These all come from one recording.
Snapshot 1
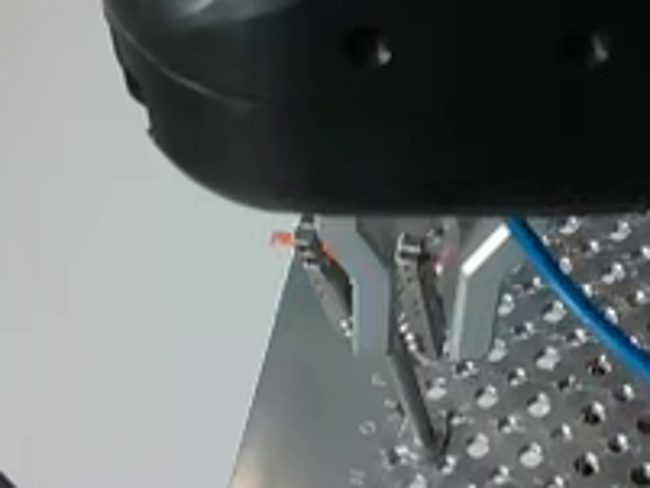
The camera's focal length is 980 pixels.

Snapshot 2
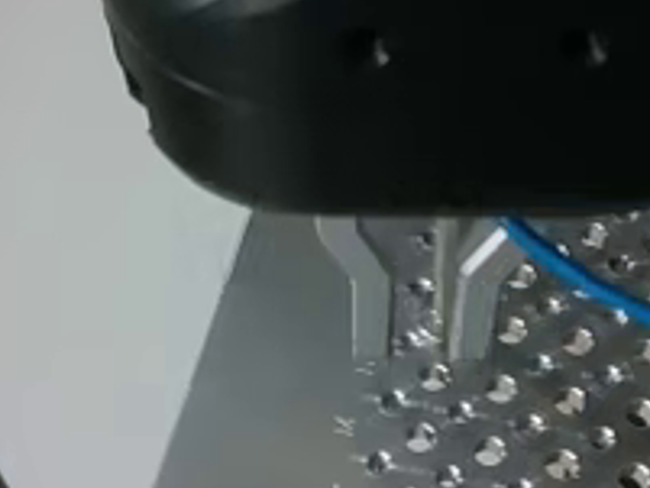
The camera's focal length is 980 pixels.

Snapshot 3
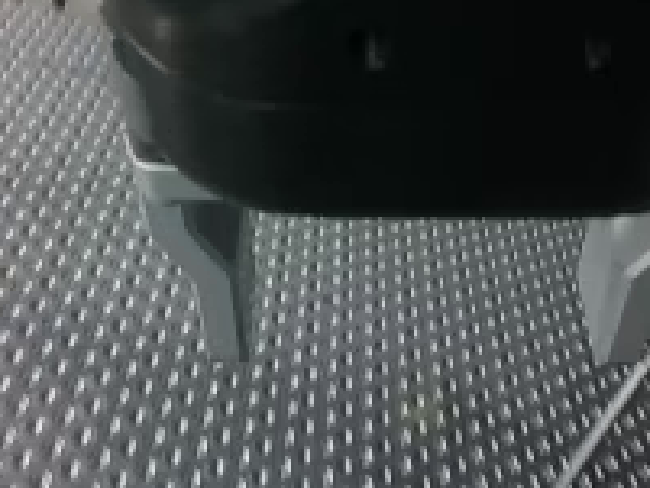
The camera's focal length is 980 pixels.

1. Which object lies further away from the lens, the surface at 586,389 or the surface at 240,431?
the surface at 586,389
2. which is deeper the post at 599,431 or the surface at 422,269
the surface at 422,269
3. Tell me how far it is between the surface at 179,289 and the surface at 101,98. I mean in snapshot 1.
116 millimetres
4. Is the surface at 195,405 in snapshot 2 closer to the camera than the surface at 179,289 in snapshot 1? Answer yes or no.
yes
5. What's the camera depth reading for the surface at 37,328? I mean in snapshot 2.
313 millimetres
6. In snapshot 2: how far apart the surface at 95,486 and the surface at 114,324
53 millimetres
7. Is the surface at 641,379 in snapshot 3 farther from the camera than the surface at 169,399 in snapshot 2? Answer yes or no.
yes
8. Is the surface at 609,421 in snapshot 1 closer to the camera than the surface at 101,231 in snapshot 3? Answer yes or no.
yes
